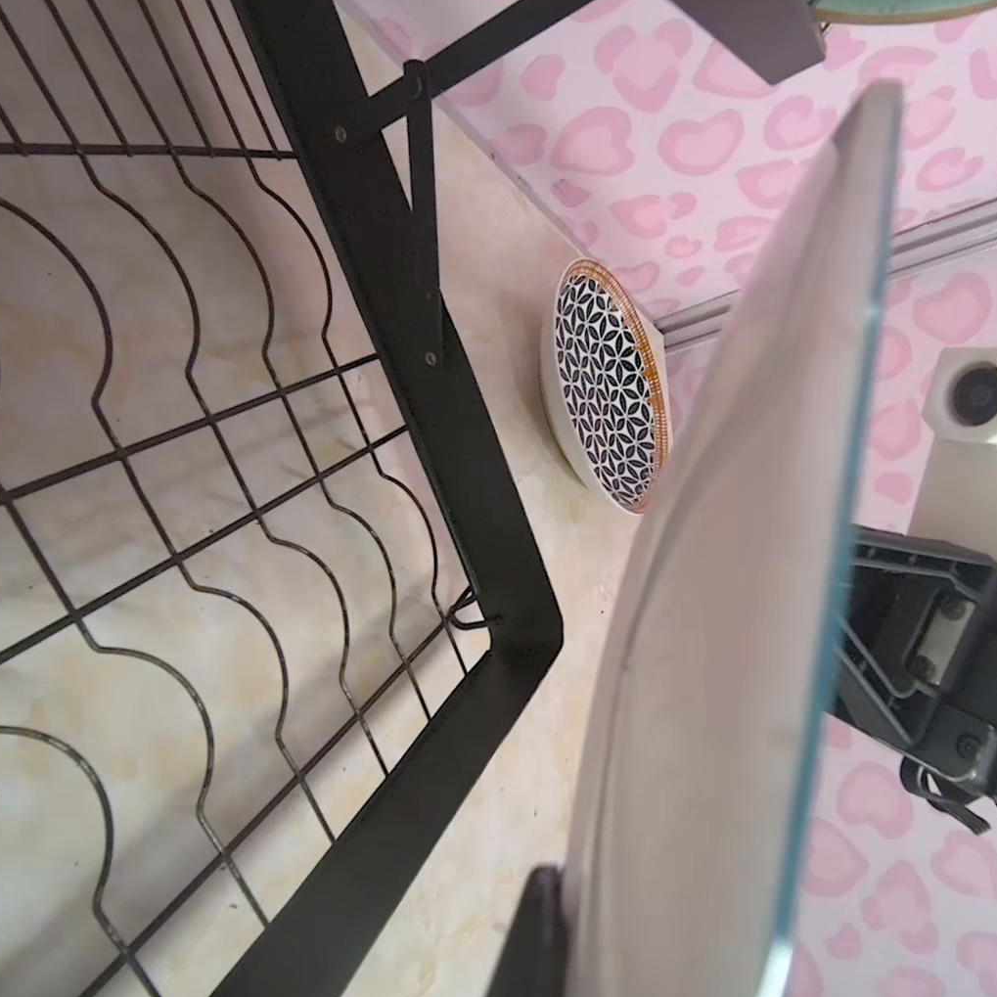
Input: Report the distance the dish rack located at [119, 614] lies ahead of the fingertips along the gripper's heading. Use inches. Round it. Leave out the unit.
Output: 5
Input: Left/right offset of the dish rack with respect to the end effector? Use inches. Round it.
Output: 6 left
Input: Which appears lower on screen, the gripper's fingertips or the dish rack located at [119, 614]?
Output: the gripper's fingertips
